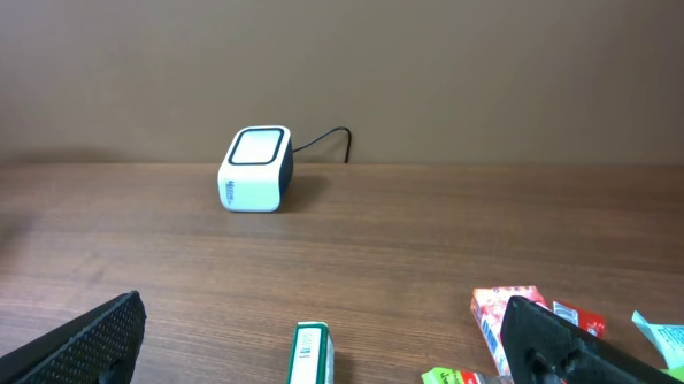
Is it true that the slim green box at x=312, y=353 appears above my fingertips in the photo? no
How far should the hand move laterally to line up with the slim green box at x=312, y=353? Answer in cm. 0.8 centimeters left
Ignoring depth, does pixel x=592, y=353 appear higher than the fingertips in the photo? no
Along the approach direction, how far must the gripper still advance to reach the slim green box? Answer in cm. 11.7 centimeters
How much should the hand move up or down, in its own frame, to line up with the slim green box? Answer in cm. 15.4 centimeters down
